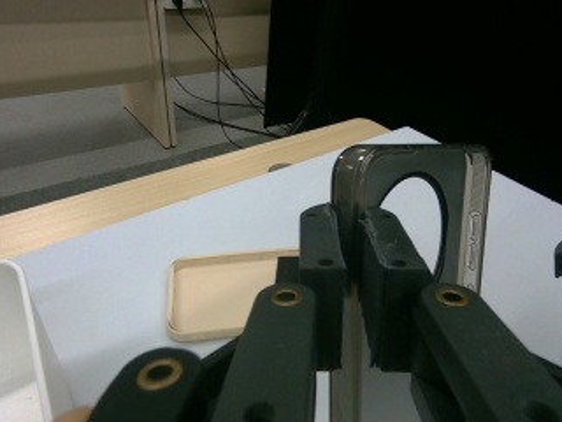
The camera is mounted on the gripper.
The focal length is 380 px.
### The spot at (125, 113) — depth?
2.11 m

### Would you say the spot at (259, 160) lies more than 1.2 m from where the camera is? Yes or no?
no

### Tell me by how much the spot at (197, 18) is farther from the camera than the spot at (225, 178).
1.04 m

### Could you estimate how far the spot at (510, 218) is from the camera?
0.44 m

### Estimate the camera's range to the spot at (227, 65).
1.75 m

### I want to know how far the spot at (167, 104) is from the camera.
1.72 m

